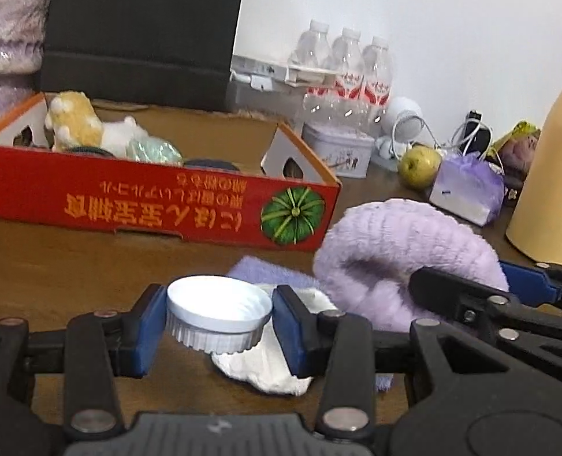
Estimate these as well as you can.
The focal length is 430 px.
depth at the white cap @ column 218, row 312: 13.7 cm.
the spot at pixel column 106, row 129 camera distance: 45.3 cm.
the spot at pixel column 320, row 118 distance to camera: 68.9 cm.
the spot at pixel column 38, row 143 z-depth: 44.0 cm.
distance between the white cap @ column 218, row 312 and the spot at pixel column 4, row 301: 19.2 cm.
